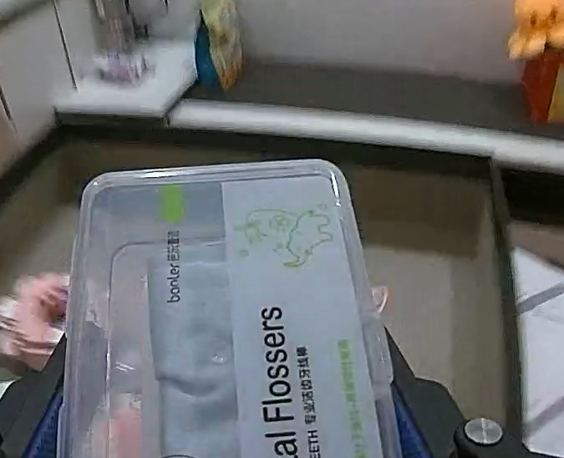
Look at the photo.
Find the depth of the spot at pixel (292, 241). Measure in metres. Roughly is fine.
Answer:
0.11 metres.
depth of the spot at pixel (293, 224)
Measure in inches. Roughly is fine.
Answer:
4 inches.
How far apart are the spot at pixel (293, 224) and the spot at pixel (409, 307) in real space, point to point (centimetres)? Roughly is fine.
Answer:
16 centimetres.
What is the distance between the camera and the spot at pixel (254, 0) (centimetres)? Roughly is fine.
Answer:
119 centimetres.
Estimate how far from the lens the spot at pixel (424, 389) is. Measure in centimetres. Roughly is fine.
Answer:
9 centimetres.
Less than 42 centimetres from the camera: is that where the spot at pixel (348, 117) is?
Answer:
No.
